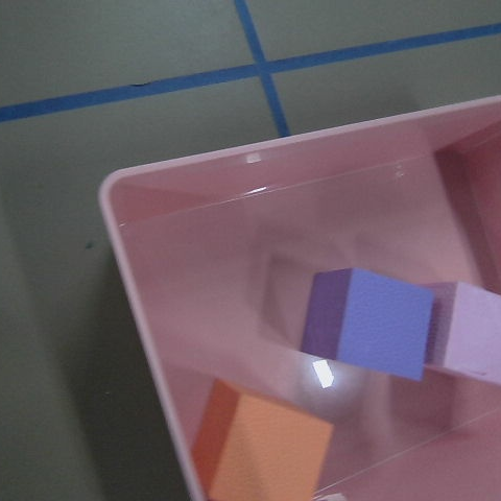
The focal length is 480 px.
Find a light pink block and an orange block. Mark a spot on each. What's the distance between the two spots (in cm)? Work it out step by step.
Light pink block: pixel (478, 326), depth ≈ 33.8 cm
Orange block: pixel (260, 448), depth ≈ 28.4 cm
Gap in the image plane ≈ 16.7 cm
Depth gap = 33.8 - 28.4 = 5.4 cm
Total distance = sqrt(gap in the image plane^2 + depth gap^2) = sqrt(16.7^2 + 5.4^2) = 17.6 cm
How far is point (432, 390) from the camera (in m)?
0.39
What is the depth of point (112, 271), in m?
0.33
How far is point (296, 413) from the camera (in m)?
0.29
